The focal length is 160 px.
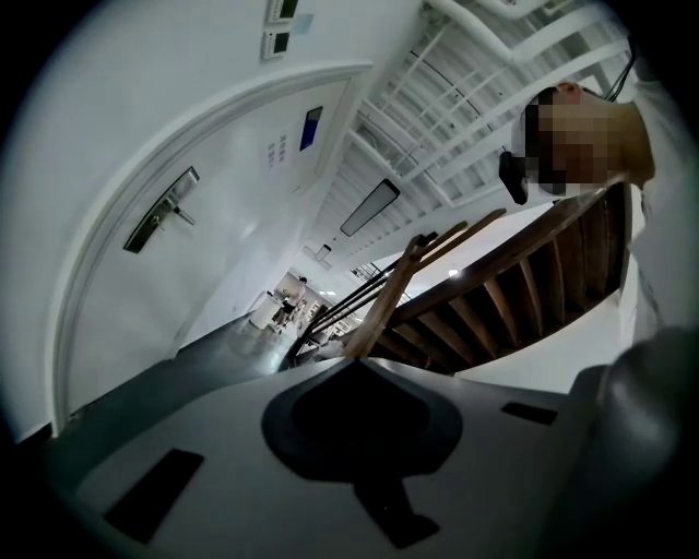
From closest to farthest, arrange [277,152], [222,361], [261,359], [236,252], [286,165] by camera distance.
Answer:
[277,152]
[286,165]
[236,252]
[222,361]
[261,359]

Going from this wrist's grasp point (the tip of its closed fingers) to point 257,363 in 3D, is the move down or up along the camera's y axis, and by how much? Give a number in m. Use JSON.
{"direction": "down", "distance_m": 1.065}

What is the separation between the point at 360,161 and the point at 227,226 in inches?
57.57

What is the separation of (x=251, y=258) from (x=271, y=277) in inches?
76.92

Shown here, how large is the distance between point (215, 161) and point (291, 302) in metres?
3.836

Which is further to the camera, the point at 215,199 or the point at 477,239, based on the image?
the point at 477,239

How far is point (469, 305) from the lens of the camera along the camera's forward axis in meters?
1.129

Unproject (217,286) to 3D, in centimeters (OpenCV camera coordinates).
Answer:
(-105.6, 5.1, 110.3)

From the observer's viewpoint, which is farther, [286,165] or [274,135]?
[286,165]

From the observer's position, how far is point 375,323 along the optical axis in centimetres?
134.9

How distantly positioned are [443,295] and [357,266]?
2368 mm

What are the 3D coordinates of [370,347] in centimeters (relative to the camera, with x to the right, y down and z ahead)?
(16.7, 56.3, 130.6)

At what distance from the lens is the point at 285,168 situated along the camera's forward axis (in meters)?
0.841

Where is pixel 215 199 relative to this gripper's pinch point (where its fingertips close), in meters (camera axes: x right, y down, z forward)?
(-0.568, -0.391, 0.420)

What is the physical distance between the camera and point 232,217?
0.733m

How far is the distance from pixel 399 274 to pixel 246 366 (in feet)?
6.607

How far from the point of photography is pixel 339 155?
1.392m

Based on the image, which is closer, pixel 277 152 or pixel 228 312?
pixel 277 152

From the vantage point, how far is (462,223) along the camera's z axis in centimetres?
121.7

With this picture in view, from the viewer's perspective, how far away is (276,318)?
3.970 metres

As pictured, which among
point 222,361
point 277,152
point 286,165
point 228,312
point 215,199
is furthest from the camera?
point 228,312

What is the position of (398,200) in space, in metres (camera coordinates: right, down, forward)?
(0.532, -0.899, 1.705)

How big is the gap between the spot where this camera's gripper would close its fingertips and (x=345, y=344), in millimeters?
1706

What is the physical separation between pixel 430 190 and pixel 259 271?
7.313 feet

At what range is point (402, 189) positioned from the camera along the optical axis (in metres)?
1.550

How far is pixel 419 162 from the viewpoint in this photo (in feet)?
3.255

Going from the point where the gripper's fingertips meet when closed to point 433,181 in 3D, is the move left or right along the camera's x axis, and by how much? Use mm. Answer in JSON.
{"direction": "right", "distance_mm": 621}
